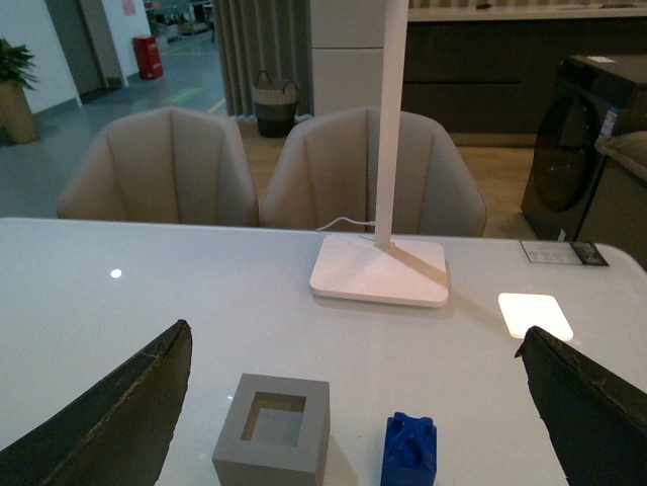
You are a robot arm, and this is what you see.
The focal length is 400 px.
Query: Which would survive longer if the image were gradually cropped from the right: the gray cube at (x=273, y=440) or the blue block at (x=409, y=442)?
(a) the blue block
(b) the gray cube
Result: (b) the gray cube
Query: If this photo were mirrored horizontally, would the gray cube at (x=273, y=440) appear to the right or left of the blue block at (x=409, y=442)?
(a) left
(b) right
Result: (b) right
